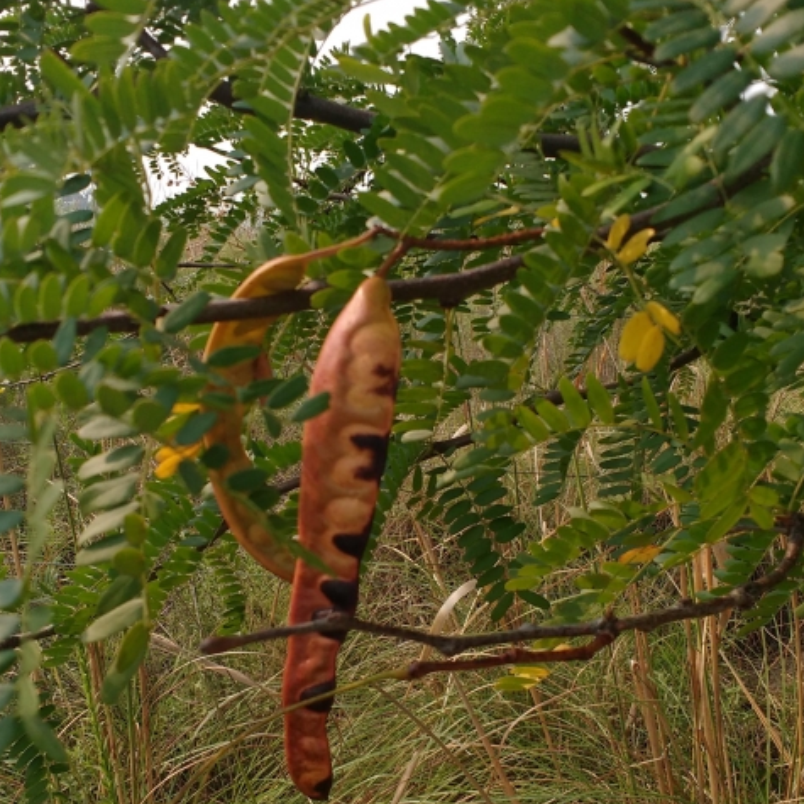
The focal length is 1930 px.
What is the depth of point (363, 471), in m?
0.486
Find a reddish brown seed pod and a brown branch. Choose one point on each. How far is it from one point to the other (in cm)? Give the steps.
Reddish brown seed pod: at (339, 515), depth ≈ 48.9 cm
Brown branch: at (273, 305), depth ≈ 50.1 cm
Gap in the image plane ≈ 5.7 cm
Depth gap = 50.1 - 48.9 = 1.2 cm
Straight-line distance = √(gap in the image plane² + depth gap²) = √(5.7² + 1.2²) = 5.8 cm
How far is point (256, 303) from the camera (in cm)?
49.7
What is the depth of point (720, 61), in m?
0.462
